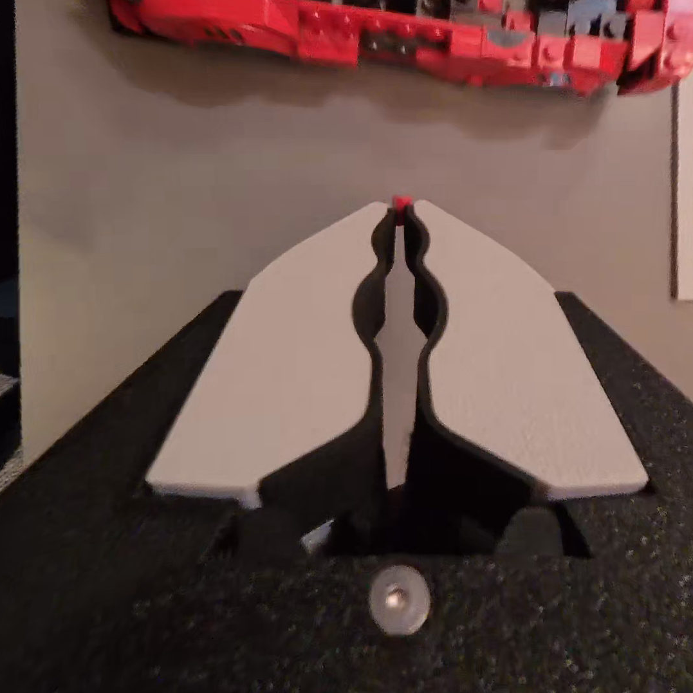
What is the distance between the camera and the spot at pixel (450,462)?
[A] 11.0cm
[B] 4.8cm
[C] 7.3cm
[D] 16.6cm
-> C
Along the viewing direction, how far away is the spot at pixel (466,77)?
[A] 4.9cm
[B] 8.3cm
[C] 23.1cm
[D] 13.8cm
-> D
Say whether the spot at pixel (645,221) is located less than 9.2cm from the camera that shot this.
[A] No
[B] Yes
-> A
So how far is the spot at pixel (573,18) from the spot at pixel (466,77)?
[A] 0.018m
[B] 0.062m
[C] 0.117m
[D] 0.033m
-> D
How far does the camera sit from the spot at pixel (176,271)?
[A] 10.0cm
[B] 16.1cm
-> B
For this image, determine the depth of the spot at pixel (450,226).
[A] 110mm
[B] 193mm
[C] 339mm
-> A
